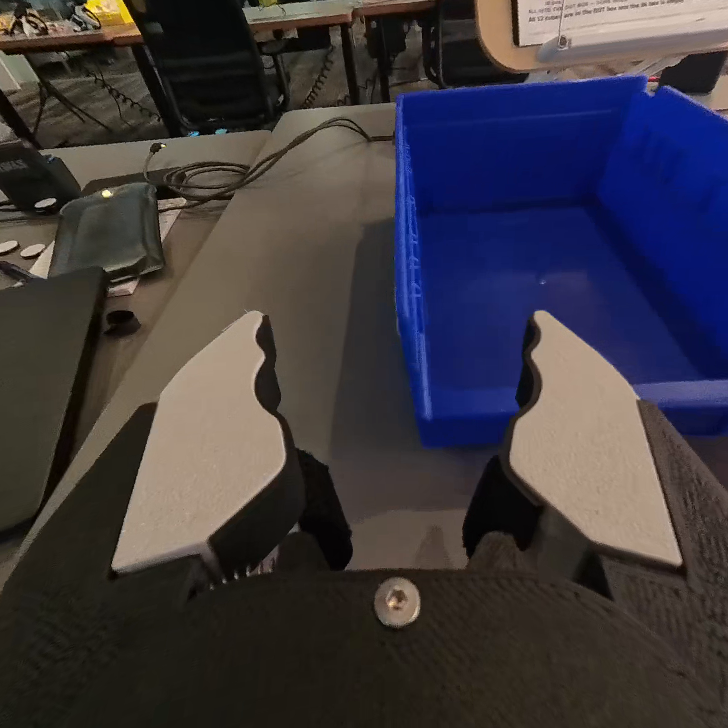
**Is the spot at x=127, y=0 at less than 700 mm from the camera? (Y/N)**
N

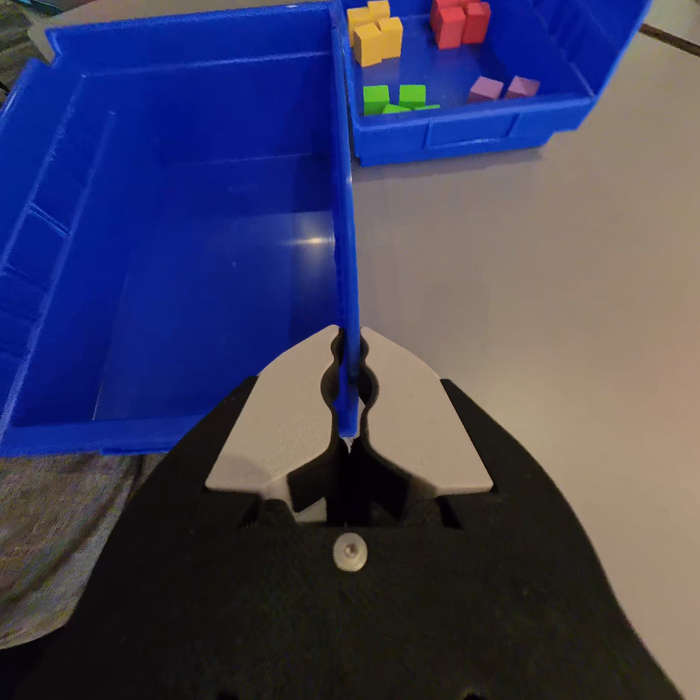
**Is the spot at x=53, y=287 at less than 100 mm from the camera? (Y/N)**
N

